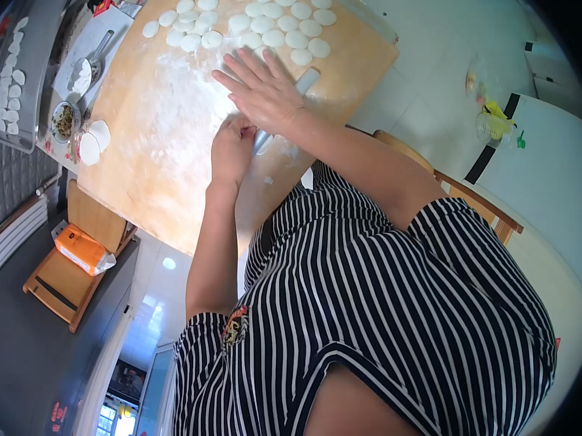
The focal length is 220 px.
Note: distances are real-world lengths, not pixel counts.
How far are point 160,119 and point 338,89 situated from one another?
1.190 feet

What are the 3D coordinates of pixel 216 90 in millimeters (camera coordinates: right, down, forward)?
(-135, -244, 358)

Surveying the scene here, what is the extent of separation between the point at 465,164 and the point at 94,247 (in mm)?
2541

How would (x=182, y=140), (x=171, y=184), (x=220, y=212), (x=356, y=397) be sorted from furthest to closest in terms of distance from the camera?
(x=171, y=184)
(x=182, y=140)
(x=220, y=212)
(x=356, y=397)

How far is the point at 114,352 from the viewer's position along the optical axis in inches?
52.63

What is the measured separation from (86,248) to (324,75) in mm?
1308

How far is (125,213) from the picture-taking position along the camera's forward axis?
18.40 inches

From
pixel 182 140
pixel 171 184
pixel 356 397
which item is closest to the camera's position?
pixel 356 397

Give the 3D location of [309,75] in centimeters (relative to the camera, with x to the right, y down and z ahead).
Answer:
(4.0, -25.9, 34.6)

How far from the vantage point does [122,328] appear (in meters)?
1.586

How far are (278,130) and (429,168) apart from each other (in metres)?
0.823

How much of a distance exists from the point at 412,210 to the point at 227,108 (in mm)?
361

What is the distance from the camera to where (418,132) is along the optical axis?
1.197m

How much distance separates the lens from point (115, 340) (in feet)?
4.648

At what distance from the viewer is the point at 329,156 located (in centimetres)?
32.2

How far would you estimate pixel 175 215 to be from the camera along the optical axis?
0.485 m

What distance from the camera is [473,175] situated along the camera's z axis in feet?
4.286

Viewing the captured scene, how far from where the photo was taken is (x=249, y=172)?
456 mm

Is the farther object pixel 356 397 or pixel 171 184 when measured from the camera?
pixel 171 184

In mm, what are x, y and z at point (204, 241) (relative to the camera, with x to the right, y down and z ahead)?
(-131, 35, 322)

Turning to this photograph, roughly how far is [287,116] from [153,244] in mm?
1614

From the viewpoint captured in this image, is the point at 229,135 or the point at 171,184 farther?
the point at 171,184

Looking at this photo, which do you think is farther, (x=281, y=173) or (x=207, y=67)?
(x=281, y=173)
